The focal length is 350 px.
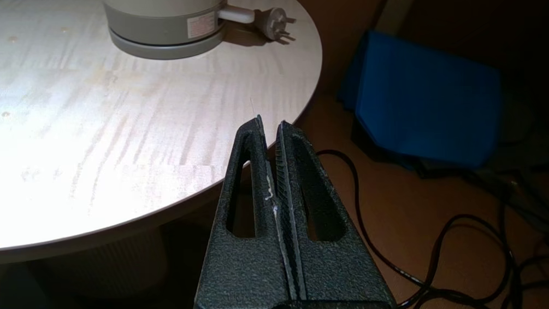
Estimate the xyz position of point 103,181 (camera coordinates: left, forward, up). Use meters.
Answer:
(0.125, 0.246, -0.020)

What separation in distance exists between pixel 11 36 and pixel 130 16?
0.168 metres

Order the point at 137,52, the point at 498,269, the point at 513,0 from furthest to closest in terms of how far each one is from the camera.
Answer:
1. the point at 513,0
2. the point at 498,269
3. the point at 137,52

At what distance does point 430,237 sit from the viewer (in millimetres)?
577

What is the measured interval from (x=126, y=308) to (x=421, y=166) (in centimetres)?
58.3

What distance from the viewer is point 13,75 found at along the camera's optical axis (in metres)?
0.327

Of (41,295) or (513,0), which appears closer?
(41,295)

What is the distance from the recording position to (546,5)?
673 millimetres

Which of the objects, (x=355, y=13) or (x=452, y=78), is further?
(x=355, y=13)

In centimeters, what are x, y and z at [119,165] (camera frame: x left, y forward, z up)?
(11.8, 25.7, -0.8)

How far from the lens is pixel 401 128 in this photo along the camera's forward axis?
25.55 inches

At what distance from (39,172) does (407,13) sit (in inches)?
28.49

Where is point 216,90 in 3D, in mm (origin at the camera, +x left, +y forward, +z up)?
(55, 323, 60)

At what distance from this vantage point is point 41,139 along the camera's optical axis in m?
0.270

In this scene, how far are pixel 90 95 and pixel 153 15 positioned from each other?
0.097 metres

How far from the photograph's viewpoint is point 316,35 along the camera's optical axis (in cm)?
39.1

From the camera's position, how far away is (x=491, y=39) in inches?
28.83

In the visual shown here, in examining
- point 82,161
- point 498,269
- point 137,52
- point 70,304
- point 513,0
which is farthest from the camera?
point 513,0

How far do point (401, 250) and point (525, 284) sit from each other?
173 mm

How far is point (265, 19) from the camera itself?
0.374 metres

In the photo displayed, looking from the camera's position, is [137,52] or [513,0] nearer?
[137,52]

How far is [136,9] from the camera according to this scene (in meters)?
0.322

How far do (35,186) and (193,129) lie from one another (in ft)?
0.404
